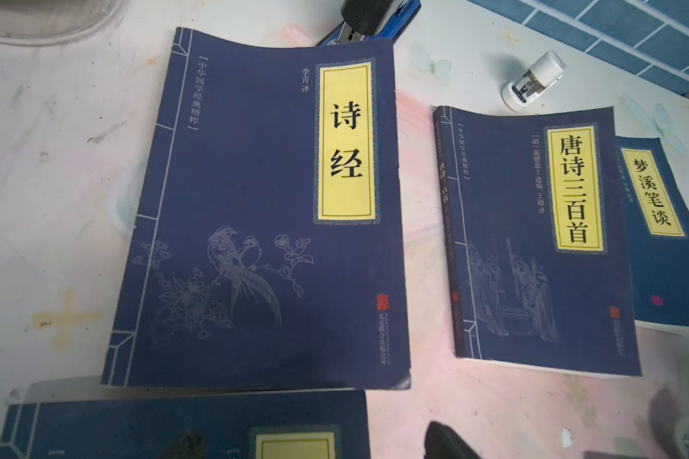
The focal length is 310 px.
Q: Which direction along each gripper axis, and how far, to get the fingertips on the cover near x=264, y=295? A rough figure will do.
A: Relative to the jaws and in their own frame, the cover near x=264, y=295 is 2 cm to the left, 1 cm up and 6 cm forward.
